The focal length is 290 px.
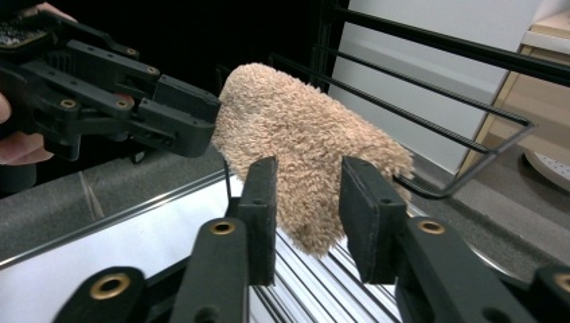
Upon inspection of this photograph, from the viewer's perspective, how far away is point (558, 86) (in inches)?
39.63

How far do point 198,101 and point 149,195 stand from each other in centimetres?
132.5

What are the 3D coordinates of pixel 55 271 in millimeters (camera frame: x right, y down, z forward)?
(-290, 138, 368)

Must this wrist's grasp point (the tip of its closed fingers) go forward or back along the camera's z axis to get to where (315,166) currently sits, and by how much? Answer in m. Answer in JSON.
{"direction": "forward", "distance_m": 0.032}

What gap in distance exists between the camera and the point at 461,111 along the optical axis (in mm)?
1252

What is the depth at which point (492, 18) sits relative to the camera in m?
1.042

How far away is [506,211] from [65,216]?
1958mm

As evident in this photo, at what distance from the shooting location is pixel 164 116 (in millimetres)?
162

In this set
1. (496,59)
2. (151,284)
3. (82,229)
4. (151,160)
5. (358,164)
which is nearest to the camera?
(151,284)

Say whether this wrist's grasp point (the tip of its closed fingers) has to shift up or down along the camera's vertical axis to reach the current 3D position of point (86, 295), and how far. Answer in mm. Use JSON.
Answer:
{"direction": "down", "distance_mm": 17}

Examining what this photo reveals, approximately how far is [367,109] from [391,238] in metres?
1.668

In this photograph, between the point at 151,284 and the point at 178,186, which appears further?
the point at 178,186

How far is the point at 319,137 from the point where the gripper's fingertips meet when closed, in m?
0.040

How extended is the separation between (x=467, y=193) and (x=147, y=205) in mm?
1508

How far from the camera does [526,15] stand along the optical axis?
3.190 feet

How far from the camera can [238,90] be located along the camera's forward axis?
0.600ft

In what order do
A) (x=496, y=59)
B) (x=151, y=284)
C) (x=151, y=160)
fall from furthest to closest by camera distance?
(x=151, y=160) → (x=496, y=59) → (x=151, y=284)

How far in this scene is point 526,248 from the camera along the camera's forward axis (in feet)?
3.812

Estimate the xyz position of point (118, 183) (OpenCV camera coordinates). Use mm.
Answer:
(-806, 104, 1419)

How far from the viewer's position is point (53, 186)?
1.383m

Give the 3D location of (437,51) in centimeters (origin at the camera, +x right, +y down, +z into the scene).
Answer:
(66.0, -47.4, 124.3)

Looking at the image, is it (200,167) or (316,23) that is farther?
(200,167)

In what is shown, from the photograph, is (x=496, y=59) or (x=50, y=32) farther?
(x=496, y=59)

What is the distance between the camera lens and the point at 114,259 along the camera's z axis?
38.9 centimetres

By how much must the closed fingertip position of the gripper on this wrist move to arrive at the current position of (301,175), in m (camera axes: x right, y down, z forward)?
(0.000, -0.002, 0.034)

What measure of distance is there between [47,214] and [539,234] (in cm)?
209.9

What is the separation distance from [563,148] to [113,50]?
142.1 centimetres
